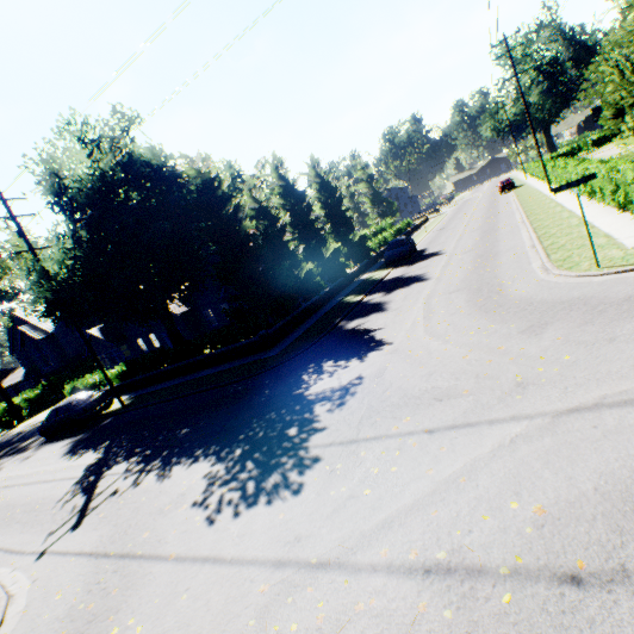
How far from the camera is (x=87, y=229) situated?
22.1 m

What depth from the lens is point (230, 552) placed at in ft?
19.4

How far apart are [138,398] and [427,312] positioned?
54.1 feet

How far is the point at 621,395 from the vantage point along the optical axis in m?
5.41

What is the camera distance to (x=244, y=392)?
1384cm

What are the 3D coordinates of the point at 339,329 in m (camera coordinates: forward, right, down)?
(16.99, 1.01, 0.57)

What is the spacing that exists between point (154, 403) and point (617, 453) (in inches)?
720

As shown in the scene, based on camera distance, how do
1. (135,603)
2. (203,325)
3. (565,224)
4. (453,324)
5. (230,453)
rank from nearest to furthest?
(135,603) < (230,453) < (453,324) < (565,224) < (203,325)

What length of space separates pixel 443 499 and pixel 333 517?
1.67 meters

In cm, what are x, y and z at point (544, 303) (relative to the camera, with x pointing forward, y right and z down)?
(977, 593, -35)

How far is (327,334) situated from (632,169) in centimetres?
1266

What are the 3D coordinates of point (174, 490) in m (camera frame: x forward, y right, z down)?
(8.82, -3.25, 3.98)

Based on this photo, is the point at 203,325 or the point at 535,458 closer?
the point at 535,458

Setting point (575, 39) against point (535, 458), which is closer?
point (535, 458)

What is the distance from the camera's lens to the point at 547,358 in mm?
7212

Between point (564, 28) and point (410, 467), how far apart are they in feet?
277

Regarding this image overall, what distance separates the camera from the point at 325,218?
33.7m

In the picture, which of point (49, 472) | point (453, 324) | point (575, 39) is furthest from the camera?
point (575, 39)

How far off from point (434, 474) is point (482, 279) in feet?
35.6

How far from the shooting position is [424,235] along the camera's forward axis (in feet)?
132

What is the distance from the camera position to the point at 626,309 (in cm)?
766

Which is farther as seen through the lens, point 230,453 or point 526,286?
point 526,286

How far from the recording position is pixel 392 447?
6.68 meters
